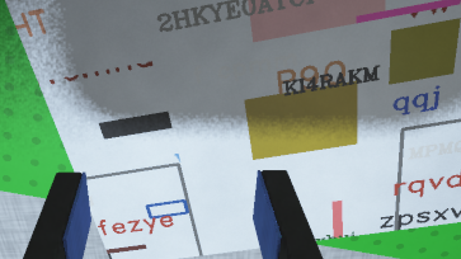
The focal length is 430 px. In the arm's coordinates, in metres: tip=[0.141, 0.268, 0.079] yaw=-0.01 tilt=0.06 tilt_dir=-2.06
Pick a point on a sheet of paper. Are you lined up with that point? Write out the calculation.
Sheet of paper: at (257, 38)
Going straight down, the gripper lands at: (174, 100)
Gap right in the picture: about 0.034 m
Gap up in the picture: about 0.029 m
Picture right, in the arm's axes = (cos(yaw), sin(yaw)) = (cos(-0.01), sin(-0.01)) = (1.000, -0.010)
Picture up, in the arm's axes = (-sin(yaw), cos(yaw)) = (0.010, 1.000)
Move = gap right * picture right + gap up * picture up = 0.034 * (1.000, -0.010) + 0.029 * (0.010, 1.000) = (0.034, 0.029) m
Target = tip + move = (0.141, 0.268) + (0.034, 0.029) = (0.175, 0.297) m
Length of the move = sqrt(0.034^2 + 0.029^2) = 0.045 m
Lined up (within 0.02 m)? 0.045 >= 0.02, so no
